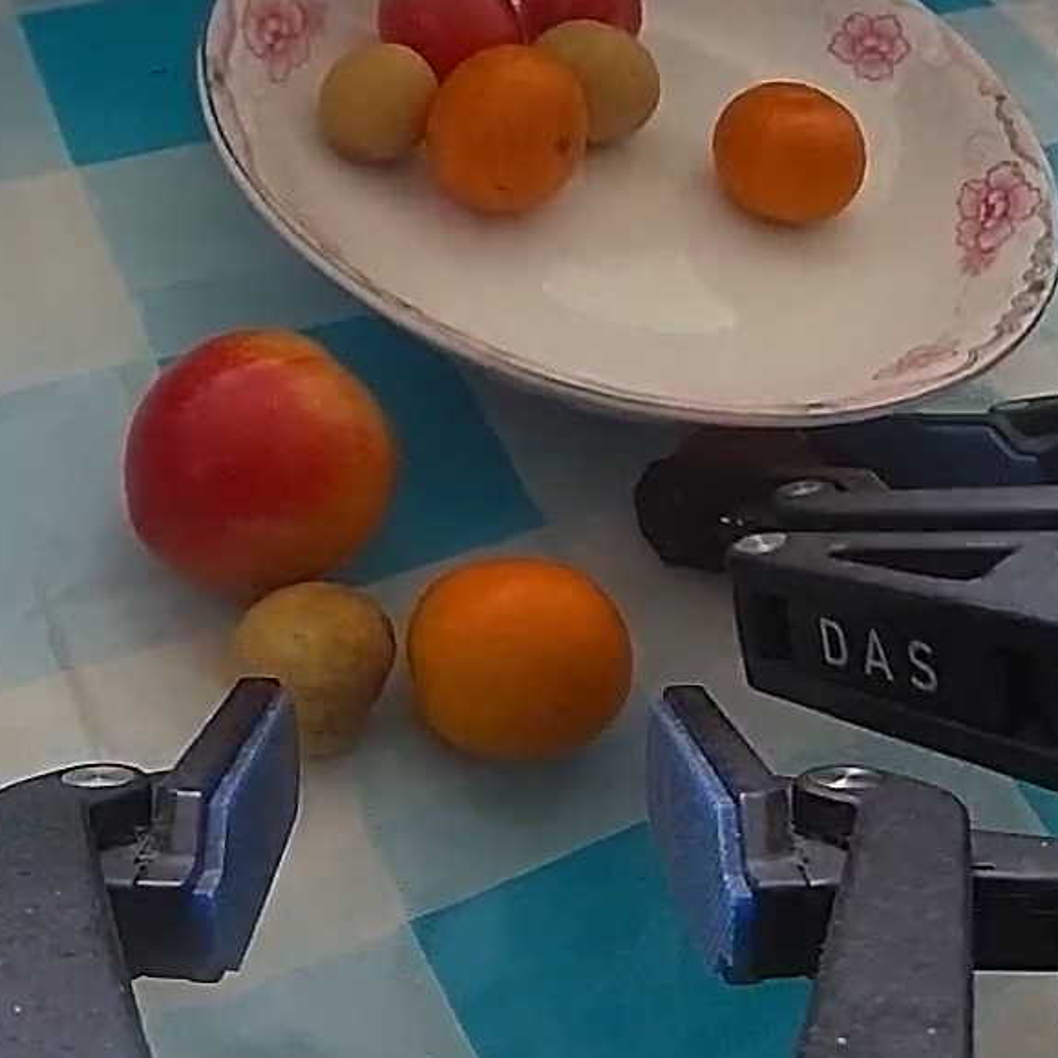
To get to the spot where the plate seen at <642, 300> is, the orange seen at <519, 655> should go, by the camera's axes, 26 millimetres to the right, 58 millimetres up and 77 millimetres forward.
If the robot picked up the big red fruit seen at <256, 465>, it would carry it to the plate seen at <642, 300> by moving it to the right in the frame.
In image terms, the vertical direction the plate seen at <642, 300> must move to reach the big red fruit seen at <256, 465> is down.
